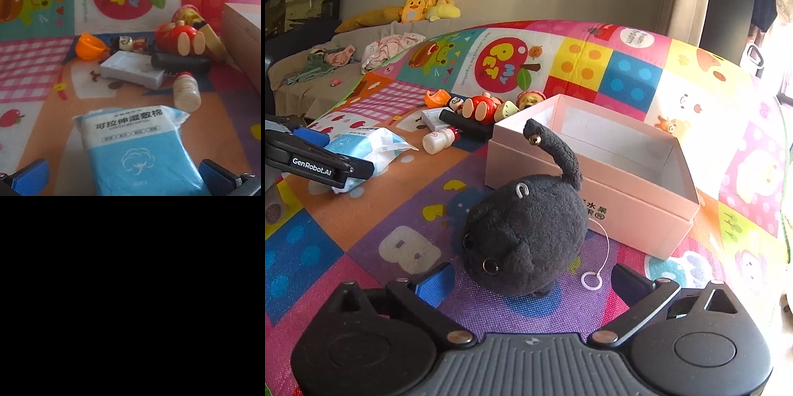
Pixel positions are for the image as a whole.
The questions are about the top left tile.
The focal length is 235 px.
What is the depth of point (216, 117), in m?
0.219
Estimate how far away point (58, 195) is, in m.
0.167
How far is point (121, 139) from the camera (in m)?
0.132
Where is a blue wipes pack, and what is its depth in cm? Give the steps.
Location: (138, 157)
Opposite edges: (93, 178), (188, 152)
Span in the image = √((188 − 93)² + (178 − 152)²) = 98 px
True span ≈ 5.3 cm
Depth = focal length × true span / span in the image = 235 × 5.3 / 98 = 12.7 cm
